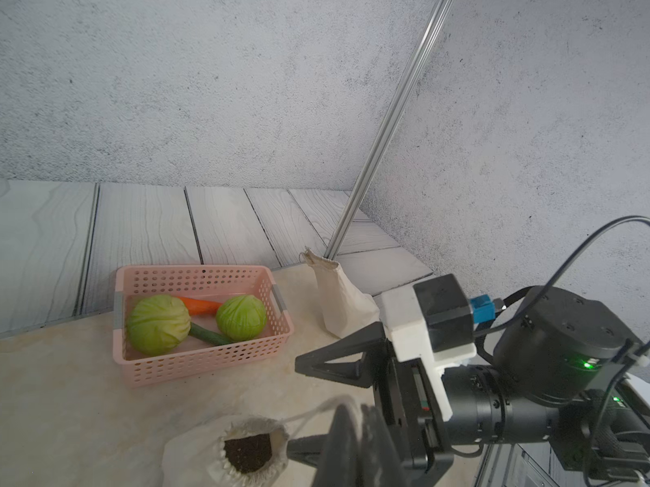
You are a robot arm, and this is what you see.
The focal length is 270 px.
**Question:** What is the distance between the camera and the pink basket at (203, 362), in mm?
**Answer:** 499 millimeters

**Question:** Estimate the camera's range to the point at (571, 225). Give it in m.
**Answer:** 0.554 meters

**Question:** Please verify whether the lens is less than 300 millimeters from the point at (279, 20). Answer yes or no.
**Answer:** no

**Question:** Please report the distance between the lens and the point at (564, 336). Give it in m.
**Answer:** 0.146 meters

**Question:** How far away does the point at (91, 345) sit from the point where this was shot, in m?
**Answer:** 0.493 meters

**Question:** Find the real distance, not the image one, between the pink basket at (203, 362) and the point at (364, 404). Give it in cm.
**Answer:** 33.0 centimeters

